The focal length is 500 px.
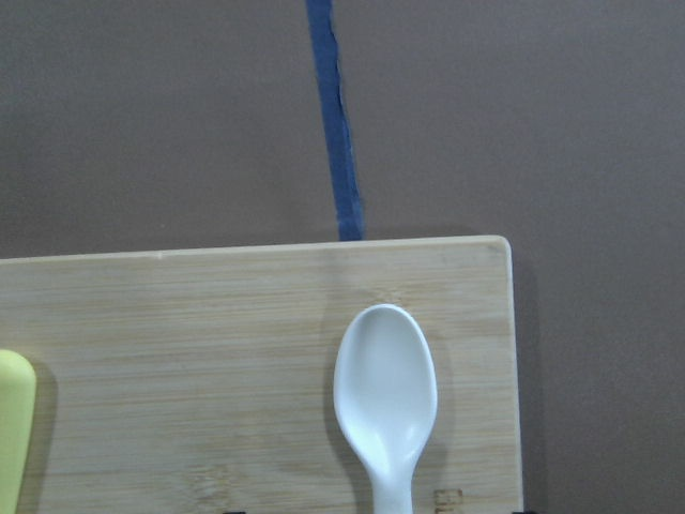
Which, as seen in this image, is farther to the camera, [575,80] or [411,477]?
[575,80]

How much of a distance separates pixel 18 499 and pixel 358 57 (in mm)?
196

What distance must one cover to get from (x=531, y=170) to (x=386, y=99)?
0.061m

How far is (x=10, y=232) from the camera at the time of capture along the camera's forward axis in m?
0.181

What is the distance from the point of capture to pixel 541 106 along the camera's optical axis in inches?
7.42

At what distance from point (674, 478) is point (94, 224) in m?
0.239

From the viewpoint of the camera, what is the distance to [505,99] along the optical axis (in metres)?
0.188

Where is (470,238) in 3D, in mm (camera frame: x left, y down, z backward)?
(-46, -8, -179)

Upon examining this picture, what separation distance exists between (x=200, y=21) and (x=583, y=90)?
5.75 inches

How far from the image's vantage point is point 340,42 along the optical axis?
18.6 cm

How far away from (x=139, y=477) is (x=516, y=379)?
0.136 metres

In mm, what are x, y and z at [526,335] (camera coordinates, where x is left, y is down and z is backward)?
(-69, 29, -188)

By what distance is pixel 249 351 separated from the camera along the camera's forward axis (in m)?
0.175

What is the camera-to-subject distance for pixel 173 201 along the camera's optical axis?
0.183 meters

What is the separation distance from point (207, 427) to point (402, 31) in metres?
0.160

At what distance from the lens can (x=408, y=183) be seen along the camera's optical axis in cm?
18.6

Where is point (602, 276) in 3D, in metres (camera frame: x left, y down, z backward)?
(-0.098, 0.006, -0.189)

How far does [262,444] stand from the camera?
0.175 metres

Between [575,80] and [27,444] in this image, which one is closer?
[27,444]

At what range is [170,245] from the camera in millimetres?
183
